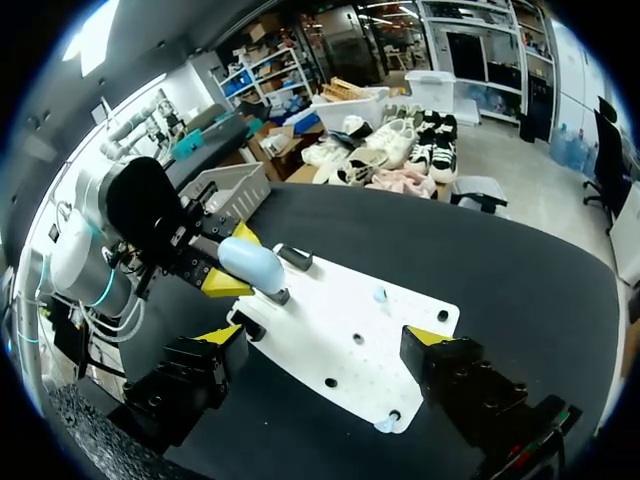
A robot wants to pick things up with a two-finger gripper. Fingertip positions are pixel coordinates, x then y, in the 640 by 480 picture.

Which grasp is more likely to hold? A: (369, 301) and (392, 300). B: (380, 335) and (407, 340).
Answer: A

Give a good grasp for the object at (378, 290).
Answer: [[366, 304], [395, 297]]

